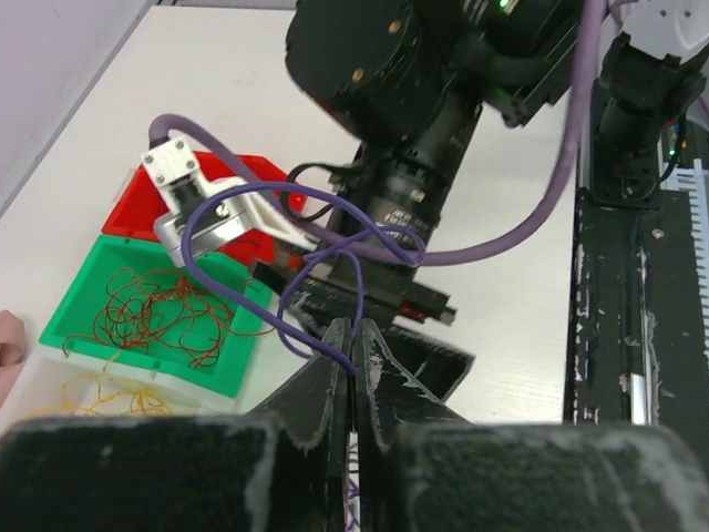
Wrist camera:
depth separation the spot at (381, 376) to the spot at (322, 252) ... 130 millimetres
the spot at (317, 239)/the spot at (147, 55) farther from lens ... the spot at (147, 55)
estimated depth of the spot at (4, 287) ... 569 millimetres
